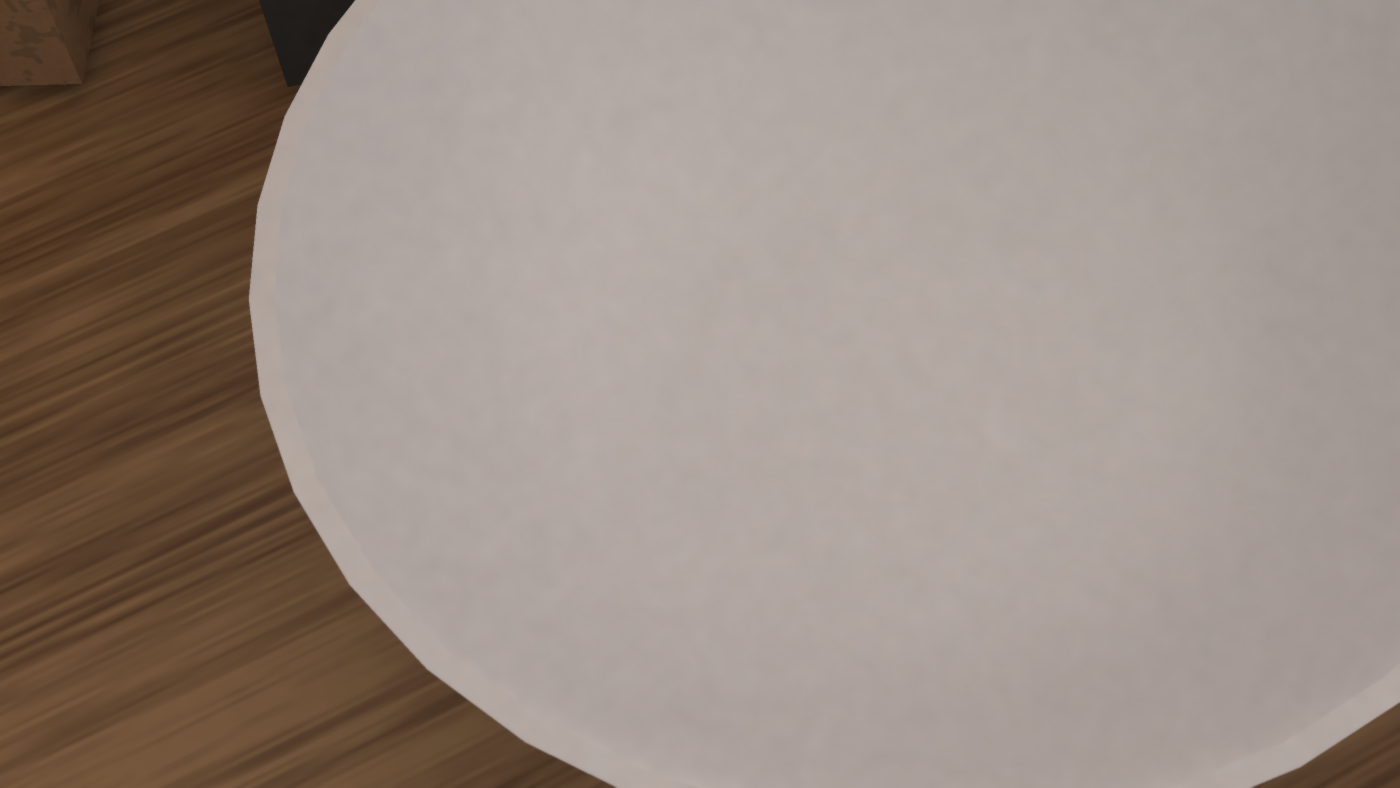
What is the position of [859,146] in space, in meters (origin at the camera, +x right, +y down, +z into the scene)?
(0.023, -0.036, 0.321)

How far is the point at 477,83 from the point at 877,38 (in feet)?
0.195

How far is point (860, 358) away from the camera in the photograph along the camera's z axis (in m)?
0.303

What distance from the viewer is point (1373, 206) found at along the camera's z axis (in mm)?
289

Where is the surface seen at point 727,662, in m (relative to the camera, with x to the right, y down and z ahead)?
(0.003, 0.033, 0.276)

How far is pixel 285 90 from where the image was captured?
33.9 centimetres

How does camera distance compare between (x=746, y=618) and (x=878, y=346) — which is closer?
(x=746, y=618)

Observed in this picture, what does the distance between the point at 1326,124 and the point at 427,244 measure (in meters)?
0.120

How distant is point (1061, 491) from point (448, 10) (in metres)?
0.103

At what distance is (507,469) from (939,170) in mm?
79

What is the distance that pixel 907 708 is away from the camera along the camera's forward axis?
27.1 cm

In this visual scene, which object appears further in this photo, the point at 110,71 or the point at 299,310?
the point at 110,71

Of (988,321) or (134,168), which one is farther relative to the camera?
(134,168)

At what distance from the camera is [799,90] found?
1.050ft

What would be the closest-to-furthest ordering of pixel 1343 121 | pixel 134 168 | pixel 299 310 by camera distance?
pixel 299 310
pixel 1343 121
pixel 134 168

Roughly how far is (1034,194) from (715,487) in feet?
0.211

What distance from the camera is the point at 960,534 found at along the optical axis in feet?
0.945

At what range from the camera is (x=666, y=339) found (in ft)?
1.005

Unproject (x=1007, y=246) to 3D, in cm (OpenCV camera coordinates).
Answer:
(4.3, -2.1, 31.1)

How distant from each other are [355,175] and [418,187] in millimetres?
11

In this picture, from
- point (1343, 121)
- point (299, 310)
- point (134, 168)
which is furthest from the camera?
point (134, 168)

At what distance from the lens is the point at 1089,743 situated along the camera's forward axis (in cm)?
25.7

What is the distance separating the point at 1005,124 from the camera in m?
0.318
